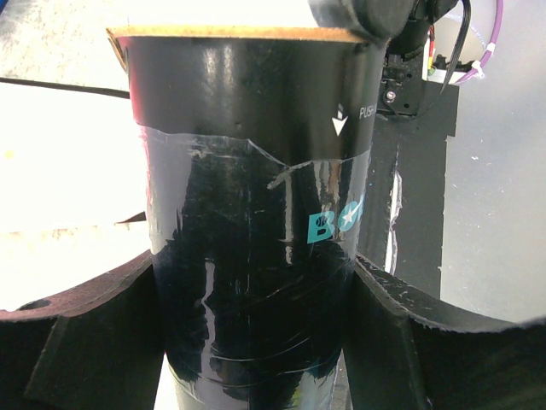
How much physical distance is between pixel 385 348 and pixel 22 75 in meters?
0.536

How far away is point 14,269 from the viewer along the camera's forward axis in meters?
0.361

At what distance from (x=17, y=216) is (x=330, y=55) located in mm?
403

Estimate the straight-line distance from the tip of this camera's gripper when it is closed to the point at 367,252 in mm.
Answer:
220

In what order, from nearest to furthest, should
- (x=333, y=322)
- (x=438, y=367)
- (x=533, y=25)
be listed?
1. (x=438, y=367)
2. (x=333, y=322)
3. (x=533, y=25)

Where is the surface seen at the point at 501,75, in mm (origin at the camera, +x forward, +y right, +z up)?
(386, 268, 154)

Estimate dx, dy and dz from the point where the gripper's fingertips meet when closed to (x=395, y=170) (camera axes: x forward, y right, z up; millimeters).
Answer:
(212, 140, 58)

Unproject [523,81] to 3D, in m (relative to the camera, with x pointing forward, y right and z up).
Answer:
(0.382, 0.291, 0.145)

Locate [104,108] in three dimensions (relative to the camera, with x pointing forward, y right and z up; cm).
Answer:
(36.6, -18.5, 10.9)

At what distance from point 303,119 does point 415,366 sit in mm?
53

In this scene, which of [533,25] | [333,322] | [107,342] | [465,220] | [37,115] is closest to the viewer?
[107,342]

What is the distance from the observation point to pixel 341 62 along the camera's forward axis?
0.214 ft

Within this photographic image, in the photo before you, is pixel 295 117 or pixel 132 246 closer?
pixel 295 117

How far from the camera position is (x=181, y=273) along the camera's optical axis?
0.282 feet

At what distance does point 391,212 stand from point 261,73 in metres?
0.317

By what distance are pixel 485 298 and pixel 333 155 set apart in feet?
1.093

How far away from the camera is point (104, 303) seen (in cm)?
7.9

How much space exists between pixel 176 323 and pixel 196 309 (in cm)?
1.3

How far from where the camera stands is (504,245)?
335mm

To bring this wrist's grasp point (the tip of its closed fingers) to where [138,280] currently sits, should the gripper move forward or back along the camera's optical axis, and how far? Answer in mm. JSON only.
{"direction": "back", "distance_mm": 50}

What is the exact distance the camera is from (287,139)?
68mm

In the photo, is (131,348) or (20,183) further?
(20,183)

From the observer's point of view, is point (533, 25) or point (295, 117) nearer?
point (295, 117)

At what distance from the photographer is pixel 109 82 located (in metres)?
0.419

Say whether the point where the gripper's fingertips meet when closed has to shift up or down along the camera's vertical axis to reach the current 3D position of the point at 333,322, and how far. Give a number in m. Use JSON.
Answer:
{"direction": "down", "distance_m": 0.017}

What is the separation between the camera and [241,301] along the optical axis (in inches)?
3.29

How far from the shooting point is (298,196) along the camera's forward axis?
74 mm
